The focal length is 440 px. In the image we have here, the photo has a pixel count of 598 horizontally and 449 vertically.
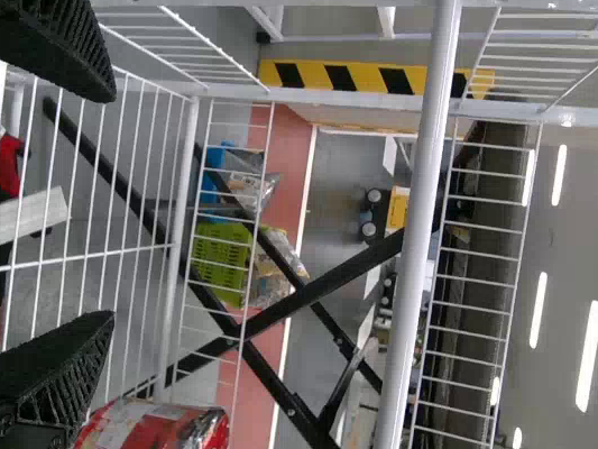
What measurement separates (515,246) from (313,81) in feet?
4.023

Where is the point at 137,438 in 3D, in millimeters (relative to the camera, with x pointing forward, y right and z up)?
(389, -142, -188)

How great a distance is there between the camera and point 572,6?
194mm

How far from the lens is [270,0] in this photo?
23.0cm

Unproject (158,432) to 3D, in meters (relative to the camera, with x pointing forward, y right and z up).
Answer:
(0.391, -0.124, -0.184)

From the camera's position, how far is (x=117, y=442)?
39.1 cm

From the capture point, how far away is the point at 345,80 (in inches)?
58.71

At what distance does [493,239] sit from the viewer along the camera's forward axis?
0.434 metres

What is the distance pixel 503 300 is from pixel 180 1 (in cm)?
37.8

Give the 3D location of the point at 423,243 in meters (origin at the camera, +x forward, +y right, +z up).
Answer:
(0.208, 0.058, -0.009)

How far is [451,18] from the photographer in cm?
19.9

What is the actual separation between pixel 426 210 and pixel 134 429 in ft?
1.117

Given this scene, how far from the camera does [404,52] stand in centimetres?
143.5

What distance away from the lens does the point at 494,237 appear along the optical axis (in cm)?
43.4

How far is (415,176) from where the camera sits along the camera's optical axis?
209 millimetres
